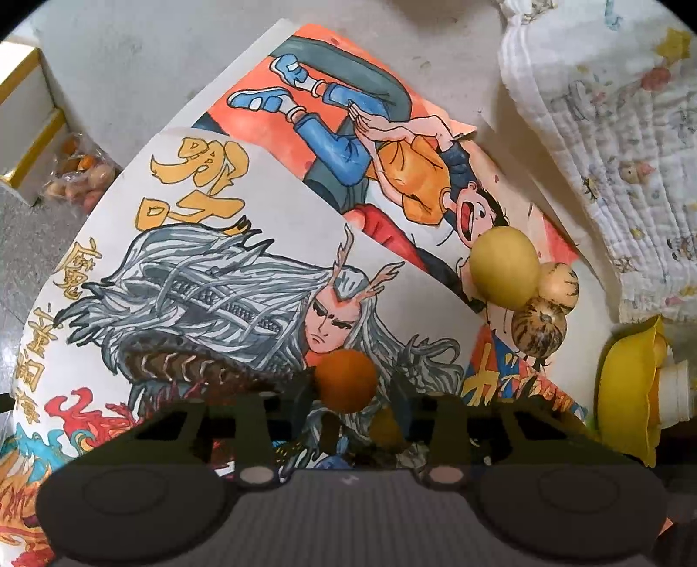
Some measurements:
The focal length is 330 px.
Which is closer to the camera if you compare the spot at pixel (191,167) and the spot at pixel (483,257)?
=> The spot at pixel (191,167).
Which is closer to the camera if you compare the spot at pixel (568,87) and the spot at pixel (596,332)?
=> The spot at pixel (568,87).
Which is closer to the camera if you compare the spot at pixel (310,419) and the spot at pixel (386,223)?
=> The spot at pixel (310,419).
